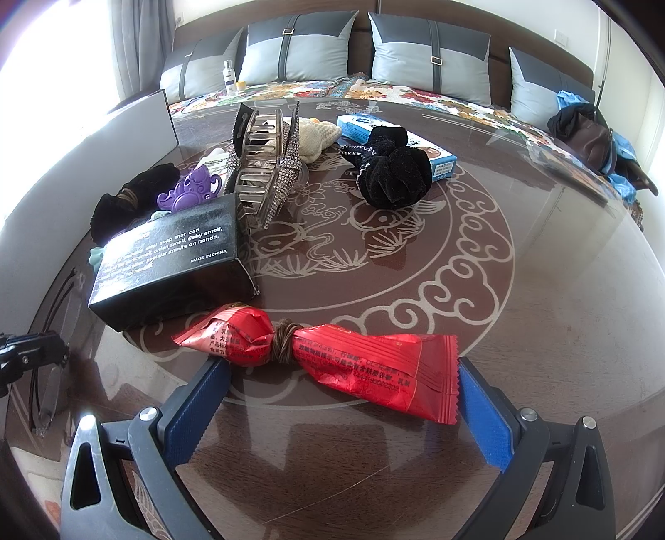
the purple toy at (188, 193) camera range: 14.9 centimeters.
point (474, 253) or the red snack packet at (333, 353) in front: The red snack packet at (333, 353).
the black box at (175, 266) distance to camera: 10.6 centimeters.
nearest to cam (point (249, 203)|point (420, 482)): Point (420, 482).
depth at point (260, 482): 8.2 centimeters.
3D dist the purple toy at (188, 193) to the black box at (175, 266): 7.4 centimeters.
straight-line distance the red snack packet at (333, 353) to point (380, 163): 12.1 centimeters.
